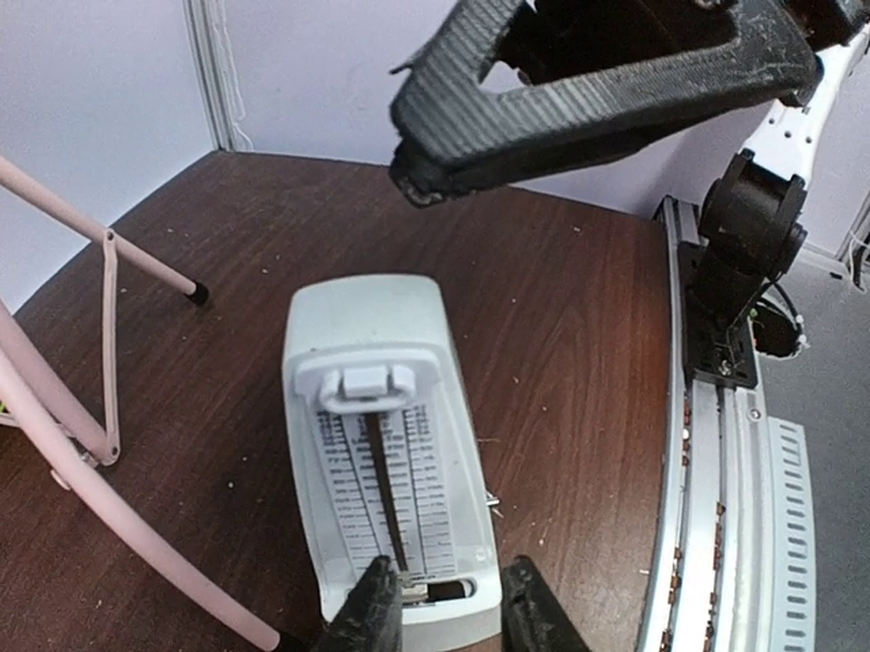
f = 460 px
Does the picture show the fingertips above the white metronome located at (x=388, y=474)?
no
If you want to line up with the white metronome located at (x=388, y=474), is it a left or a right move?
left
